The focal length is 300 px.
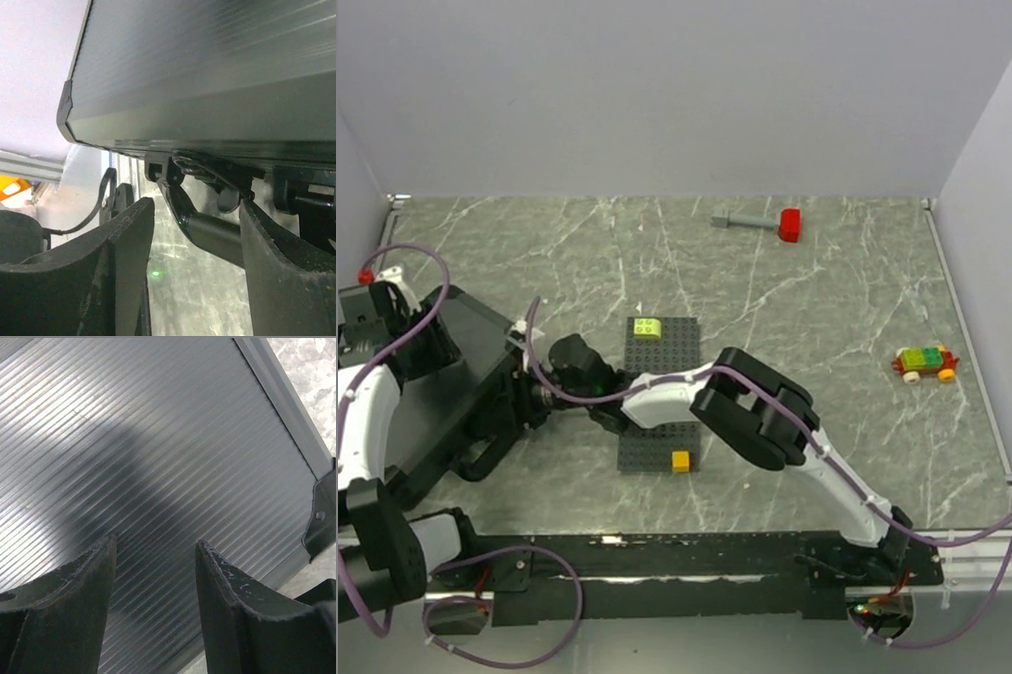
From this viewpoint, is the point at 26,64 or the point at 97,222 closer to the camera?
the point at 97,222

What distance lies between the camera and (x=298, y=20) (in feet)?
0.21

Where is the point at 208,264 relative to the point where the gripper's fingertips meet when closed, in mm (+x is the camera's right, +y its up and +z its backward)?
(16, -51, -69)

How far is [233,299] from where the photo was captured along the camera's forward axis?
0.625 ft

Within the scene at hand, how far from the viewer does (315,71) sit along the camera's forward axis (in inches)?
2.32

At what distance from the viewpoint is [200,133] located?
10.4 centimetres

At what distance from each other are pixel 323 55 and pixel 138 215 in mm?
84

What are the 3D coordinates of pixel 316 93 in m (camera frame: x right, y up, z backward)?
(0.031, 0.016, -0.060)

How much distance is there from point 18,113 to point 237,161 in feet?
1.57

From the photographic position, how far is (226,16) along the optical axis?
0.296ft

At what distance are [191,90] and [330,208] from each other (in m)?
0.06

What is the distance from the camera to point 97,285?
76 millimetres

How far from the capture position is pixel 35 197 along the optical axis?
30.76 inches

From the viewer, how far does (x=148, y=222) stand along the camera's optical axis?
0.14 meters

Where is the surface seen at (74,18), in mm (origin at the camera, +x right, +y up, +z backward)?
(-115, 186, -393)

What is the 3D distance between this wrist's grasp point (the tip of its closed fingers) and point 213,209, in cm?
8.1

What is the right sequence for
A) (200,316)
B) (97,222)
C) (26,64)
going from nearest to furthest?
(200,316) < (97,222) < (26,64)

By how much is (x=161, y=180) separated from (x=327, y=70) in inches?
6.13

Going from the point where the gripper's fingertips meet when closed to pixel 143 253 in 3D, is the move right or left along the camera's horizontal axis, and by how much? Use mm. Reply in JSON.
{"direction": "left", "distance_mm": 23}

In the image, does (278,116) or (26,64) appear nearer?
(278,116)

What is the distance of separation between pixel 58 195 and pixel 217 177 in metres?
0.51

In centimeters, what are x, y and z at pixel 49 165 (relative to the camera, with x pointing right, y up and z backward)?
(-22.8, 0.4, -62.3)

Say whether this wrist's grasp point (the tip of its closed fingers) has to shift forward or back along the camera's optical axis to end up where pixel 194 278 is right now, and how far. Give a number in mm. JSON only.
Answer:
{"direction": "forward", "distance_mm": 79}

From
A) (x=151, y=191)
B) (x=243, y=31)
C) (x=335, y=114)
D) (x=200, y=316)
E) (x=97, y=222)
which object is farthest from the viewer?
(x=97, y=222)

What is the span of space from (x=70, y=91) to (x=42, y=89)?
0.27 m

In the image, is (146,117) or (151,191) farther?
(151,191)

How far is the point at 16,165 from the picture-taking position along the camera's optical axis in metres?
0.61
